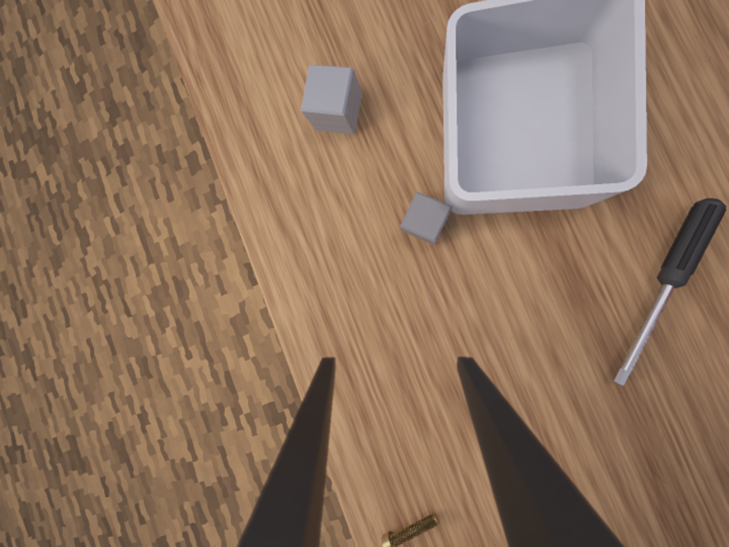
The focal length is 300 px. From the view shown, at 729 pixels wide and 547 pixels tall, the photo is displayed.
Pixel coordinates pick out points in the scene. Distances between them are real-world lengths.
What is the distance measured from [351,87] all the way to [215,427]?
1.157 m

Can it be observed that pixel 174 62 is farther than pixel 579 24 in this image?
Yes

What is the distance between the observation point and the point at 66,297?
114.7cm

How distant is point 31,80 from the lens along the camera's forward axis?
117.1 cm

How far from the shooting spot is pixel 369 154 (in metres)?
0.235

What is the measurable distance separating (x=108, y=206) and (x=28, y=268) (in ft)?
1.486

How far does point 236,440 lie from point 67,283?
886 millimetres

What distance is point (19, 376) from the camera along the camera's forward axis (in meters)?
1.197

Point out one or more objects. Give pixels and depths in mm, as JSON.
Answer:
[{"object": "cube", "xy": [425, 218], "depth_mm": 201}, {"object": "block", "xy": [331, 98], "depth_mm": 206}, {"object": "tray", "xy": [543, 103], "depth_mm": 207}, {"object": "screwdriver", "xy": [676, 269], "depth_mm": 184}, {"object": "bolt", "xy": [410, 531], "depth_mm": 222}]

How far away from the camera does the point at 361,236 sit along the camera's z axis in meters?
0.236

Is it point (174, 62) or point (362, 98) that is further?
point (174, 62)

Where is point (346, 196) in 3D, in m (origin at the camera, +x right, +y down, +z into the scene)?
(-0.014, -0.061, 0.238)

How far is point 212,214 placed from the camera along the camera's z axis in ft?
3.339

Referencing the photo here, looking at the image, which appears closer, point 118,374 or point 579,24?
point 579,24

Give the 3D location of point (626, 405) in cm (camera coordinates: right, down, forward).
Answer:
(17.5, 8.8, 20.1)

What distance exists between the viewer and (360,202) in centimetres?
23.6

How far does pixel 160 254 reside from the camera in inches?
41.75

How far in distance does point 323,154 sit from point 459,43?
0.119 m
